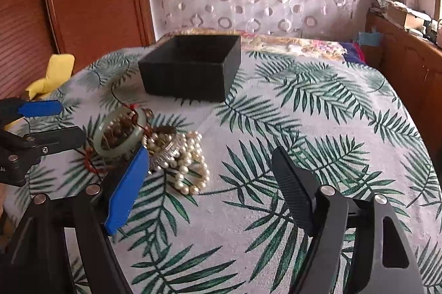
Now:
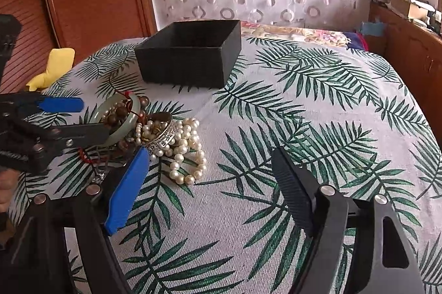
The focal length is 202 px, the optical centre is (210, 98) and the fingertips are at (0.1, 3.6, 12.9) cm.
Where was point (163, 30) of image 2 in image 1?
[164, 42]
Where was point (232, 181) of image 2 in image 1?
[233, 191]
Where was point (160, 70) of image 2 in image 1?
[163, 83]
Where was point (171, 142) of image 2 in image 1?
[176, 154]
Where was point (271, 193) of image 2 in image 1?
[269, 202]
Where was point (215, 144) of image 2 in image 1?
[217, 157]
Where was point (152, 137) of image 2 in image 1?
[158, 149]
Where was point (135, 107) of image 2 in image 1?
[141, 120]
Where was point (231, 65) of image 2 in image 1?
[231, 79]
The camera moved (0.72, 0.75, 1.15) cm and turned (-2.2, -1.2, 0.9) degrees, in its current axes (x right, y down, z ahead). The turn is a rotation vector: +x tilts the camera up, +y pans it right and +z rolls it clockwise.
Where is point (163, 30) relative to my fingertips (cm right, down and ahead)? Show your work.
In image 1: (164, 42)
Lens distortion: small
Without the rotation = (164, 42) rotated by (2.2, 1.2, -0.9) degrees = (167, 35)
Parallax in y = 35 - 30 = 5 px, too small to triangulate
Depth ≈ 32.3 cm
Right of the camera ≈ -8.1 cm
Down from the camera ≈ -11.6 cm
From the fingertips = (right, down, depth) - fingertips = (-8.1, -11.6, 32.3) - (0.1, 3.6, 12.9) = (-8.2, -15.2, 19.4) cm
Between the fingers? no
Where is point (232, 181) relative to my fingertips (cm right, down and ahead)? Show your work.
In image 1: (233, 191)
Lens distortion: small
Without the rotation = (233, 191) rotated by (2.2, 1.2, -0.9) degrees = (238, 182)
Parallax in x = 238 - 232 = 6 px, too small to triangulate
Depth ≈ 14.9 cm
Right of the camera ≈ 1.7 cm
Down from the camera ≈ 6.6 cm
From the fingertips = (right, down, depth) - fingertips = (1.7, 6.6, 14.9) - (0.1, 3.6, 12.9) = (1.6, 3.0, 2.0) cm
Between the fingers? no
